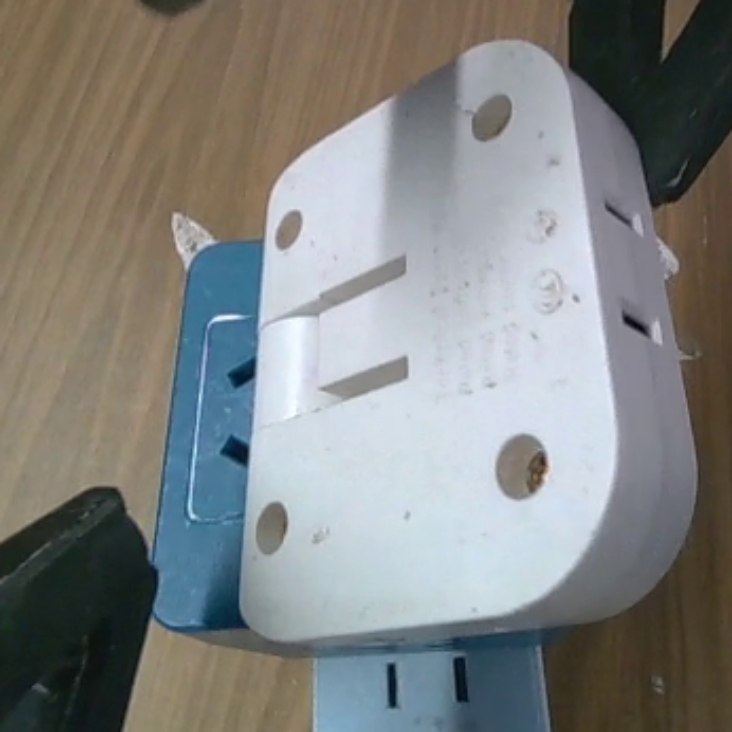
Prompt: Could you estimate how far the white adapter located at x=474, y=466 is from the camera? Roughly is fine.
Response: 8 cm.

Prompt: Up or down relative to the camera picture to get the arm pointing at the white adapter?
Response: Up.

